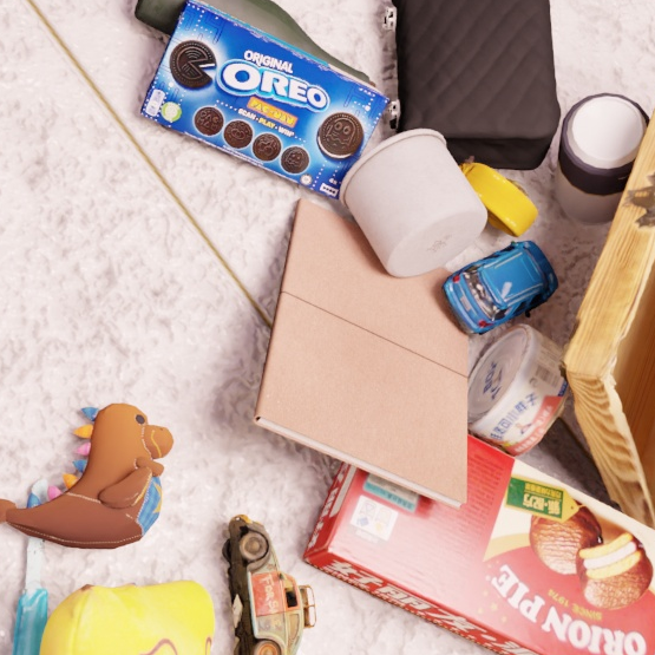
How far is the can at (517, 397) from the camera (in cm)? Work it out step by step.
Endpoints: (517, 324), (517, 455)
Actual size ~ 9.2 cm
Size in the image = 455 - 324 = 131 px
Focal length ~ 1080 px
Distance = focal length * actual size / size in the image = 1080 * 9.2 / 131 = 75.8 cm
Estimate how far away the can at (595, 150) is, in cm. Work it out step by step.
Endpoints: (615, 93), (571, 219)
Actual size ~ 10.1 cm
Size in the image = sqrt((615 - 571)**2 + (219 - 93)**2) = 133 px
Distance = focal length * actual size / size in the image = 1080 * 10.1 / 133 = 82.0 cm
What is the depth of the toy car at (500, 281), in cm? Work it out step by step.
Endpoints: (451, 311), (549, 261)
Actual size ~ 8.0 cm
Size in the image = sqrt((549 - 451)**2 + (311 - 261)**2) = 110 px
Distance = focal length * actual size / size in the image = 1080 * 8.0 / 110 = 78.5 cm
